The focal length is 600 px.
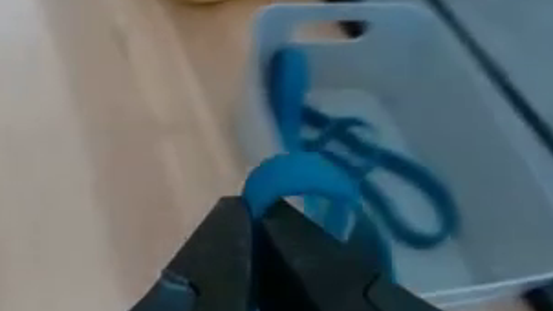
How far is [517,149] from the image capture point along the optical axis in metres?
0.372

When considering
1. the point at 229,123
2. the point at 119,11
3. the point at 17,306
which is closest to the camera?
the point at 17,306

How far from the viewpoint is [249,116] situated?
37.9 centimetres

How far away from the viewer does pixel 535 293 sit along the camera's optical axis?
40.2cm

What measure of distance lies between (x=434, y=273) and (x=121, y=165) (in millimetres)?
206

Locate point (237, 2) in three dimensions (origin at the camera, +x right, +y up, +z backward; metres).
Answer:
(-0.034, 0.127, -0.492)

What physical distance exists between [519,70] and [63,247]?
1.900m

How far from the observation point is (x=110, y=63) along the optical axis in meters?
0.413

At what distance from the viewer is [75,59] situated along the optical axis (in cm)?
40.4

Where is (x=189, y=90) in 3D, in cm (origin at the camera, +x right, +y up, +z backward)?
(-6.3, 4.7, -42.1)

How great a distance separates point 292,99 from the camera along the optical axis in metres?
0.388

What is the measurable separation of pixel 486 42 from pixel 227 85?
69.18 inches

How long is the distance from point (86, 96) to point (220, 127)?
94 mm

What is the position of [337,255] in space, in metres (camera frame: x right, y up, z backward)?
(0.008, -0.013, -0.083)

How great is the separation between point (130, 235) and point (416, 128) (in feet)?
0.713

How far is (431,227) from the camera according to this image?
41.0 centimetres

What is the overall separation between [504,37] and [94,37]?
1.887 meters

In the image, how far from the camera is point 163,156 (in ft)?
1.254

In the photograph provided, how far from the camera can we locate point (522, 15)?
217.4cm

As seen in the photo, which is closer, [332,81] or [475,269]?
[475,269]

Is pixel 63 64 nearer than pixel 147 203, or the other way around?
pixel 147 203

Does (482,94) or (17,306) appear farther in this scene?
(482,94)

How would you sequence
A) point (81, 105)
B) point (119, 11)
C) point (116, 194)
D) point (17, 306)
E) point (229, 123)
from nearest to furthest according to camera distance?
point (17, 306) < point (116, 194) < point (81, 105) < point (229, 123) < point (119, 11)
